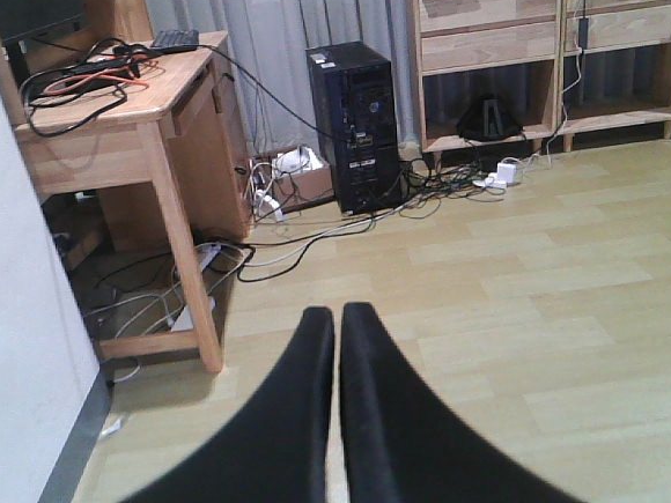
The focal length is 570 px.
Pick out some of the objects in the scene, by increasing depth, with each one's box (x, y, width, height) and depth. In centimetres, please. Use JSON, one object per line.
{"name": "wooden desk", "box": [16, 49, 234, 323], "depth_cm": 142.6}
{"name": "black cable", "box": [20, 37, 141, 101], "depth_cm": 161.0}
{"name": "white power strip", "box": [170, 297, 45, 35], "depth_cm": 169.6}
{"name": "black keyboard", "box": [150, 29, 49, 24], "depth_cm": 194.1}
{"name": "black computer tower", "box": [307, 42, 96, 172], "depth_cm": 207.7}
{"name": "white power adapter", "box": [253, 188, 32, 34], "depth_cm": 237.1}
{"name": "white power adapter", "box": [496, 162, 21, 23], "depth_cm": 239.3}
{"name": "black bag", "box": [456, 95, 67, 47], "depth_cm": 252.6}

